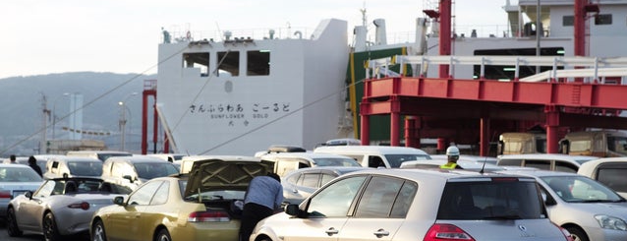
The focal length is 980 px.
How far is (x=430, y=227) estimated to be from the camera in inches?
314

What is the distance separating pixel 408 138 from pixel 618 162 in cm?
2867

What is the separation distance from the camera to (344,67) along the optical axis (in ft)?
174

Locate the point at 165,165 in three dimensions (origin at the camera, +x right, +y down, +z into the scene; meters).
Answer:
(-3.43, 1.05, 22.63)

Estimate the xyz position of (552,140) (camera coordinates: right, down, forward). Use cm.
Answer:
(764, 63, 3121)

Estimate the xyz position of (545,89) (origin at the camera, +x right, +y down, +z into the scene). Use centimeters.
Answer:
(736, -100, 3097)

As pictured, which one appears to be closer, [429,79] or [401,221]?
[401,221]

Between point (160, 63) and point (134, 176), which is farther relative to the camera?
point (160, 63)

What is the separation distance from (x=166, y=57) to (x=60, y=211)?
3719 centimetres

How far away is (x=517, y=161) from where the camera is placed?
20.0 metres

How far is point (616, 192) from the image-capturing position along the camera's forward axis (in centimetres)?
1448

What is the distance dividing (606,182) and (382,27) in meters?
40.6

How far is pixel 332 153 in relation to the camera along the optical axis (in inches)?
912

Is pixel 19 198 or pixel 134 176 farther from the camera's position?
pixel 134 176

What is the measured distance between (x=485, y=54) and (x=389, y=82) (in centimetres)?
1360

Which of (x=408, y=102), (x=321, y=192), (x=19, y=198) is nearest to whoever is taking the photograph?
(x=321, y=192)

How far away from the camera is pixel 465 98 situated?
33479mm

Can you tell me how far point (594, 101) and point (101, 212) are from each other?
18870 mm

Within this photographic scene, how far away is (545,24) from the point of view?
50.8 meters

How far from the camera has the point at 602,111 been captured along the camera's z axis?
126 feet

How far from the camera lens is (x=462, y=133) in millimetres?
46166

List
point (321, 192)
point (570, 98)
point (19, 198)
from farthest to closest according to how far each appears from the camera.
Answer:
1. point (570, 98)
2. point (19, 198)
3. point (321, 192)

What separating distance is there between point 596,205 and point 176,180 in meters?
5.43
